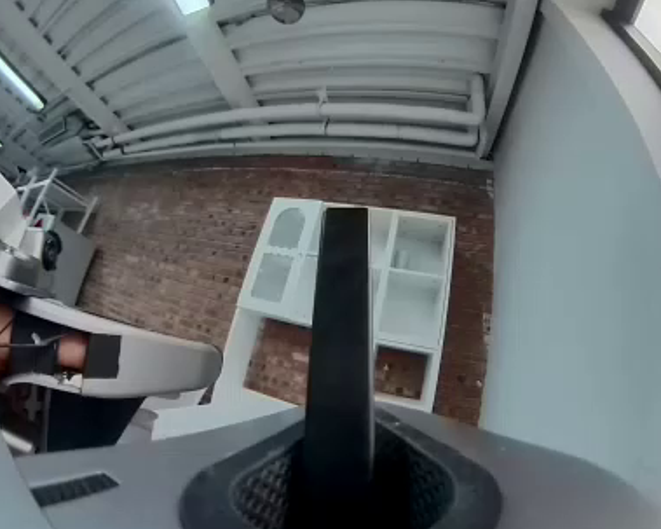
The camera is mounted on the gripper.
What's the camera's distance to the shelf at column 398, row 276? around 48.2 in
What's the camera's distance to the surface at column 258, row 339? around 60.3 in
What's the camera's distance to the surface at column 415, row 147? around 62.3 in
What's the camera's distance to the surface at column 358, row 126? around 62.0 in
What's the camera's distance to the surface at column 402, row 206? around 64.2 in
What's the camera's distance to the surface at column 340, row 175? around 71.9 in
